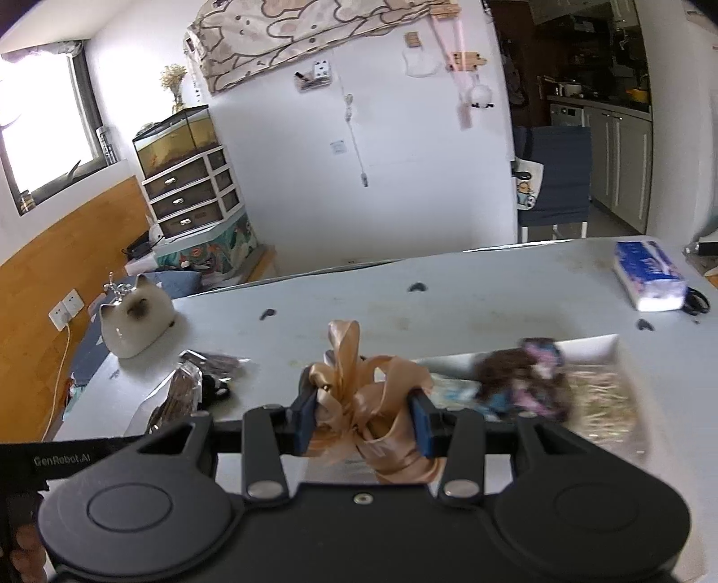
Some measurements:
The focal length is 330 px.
- Using depth, how far is the white tray near (615,343) from the spot at (363,233)?
A: 11.3 inches B: 18.3 inches C: 29.8 inches D: 48.5 inches
- D
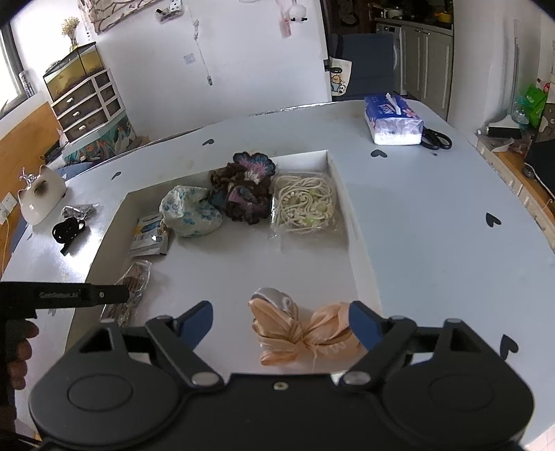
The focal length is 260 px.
- Using depth, how far is the shallow white cardboard tray near (338,173) from the peach satin ribbon bow near (302,333)?
A: 7.5 inches B: 5.3 inches C: 15.2 inches D: 10.7 inches
- A
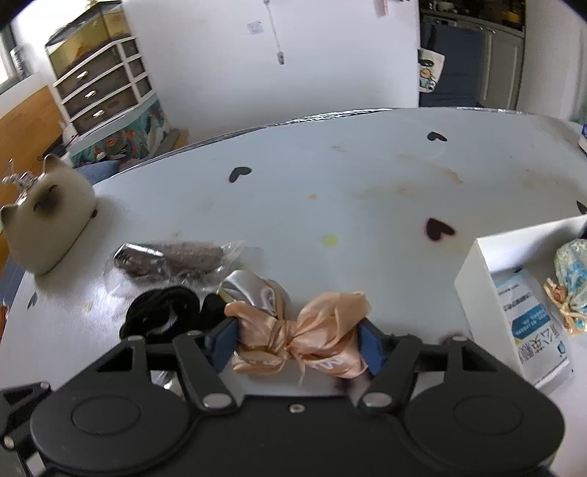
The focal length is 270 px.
- Using depth, how far is the white box near (473,279) from the peach satin bow near (304,338)?
A: 8.6 inches B: 16.9 inches C: 4.4 inches D: 2.2 inches
- C
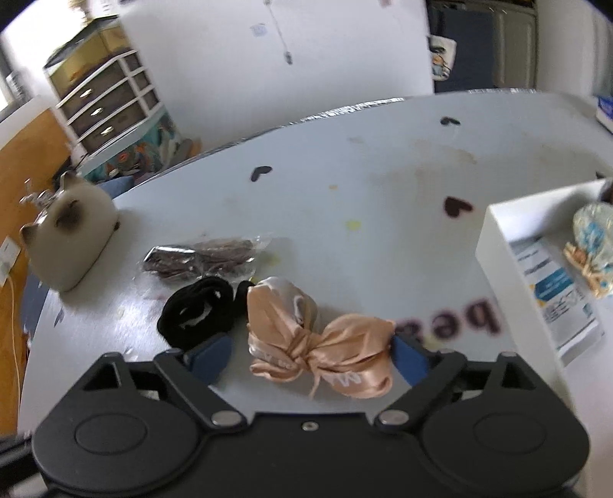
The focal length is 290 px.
- Using depth, how far is the box near (536,284) from the spot at (263,144)?
A: 14.6 inches B: 7.3 inches
- A
